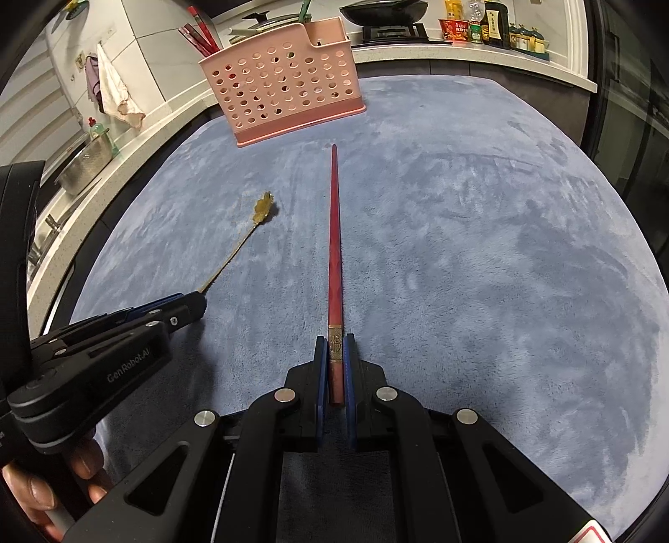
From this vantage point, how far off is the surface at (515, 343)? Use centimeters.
10.4 cm
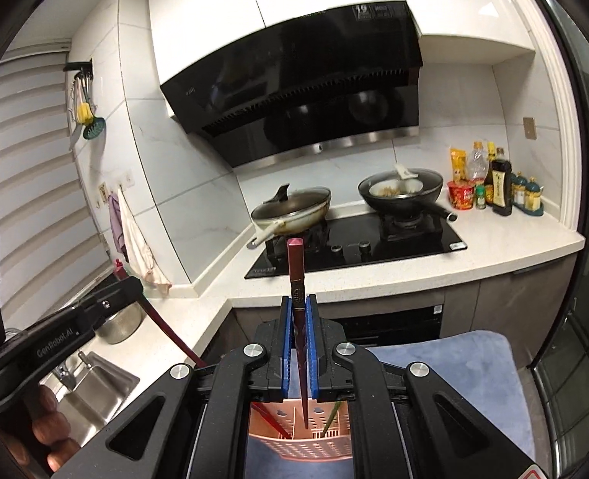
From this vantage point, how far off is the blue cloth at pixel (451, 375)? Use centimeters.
33.2 cm
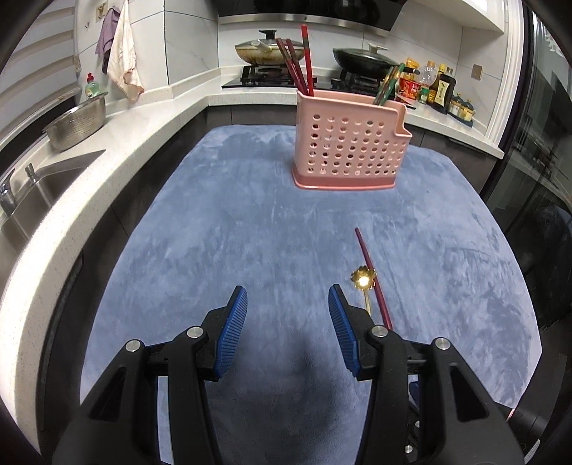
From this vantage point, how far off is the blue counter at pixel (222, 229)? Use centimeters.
28.0 cm
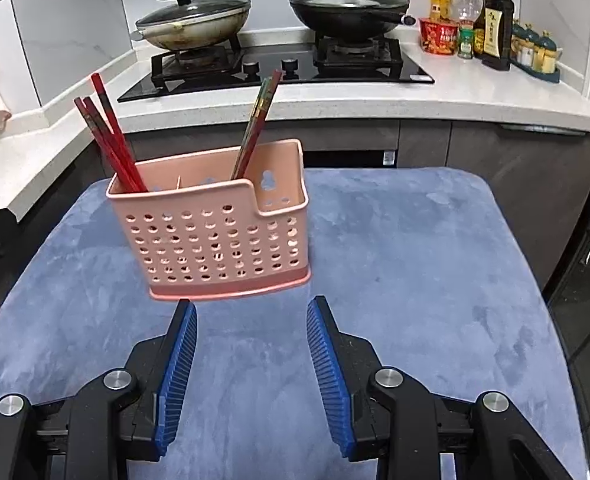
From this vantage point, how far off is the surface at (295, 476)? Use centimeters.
25.5 cm
